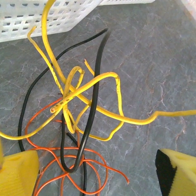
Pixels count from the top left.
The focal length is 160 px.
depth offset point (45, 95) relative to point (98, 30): -86 millimetres.
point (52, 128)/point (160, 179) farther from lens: Point (52, 128).
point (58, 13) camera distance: 165 millimetres.
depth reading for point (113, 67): 260 millimetres.
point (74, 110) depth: 200 millimetres.
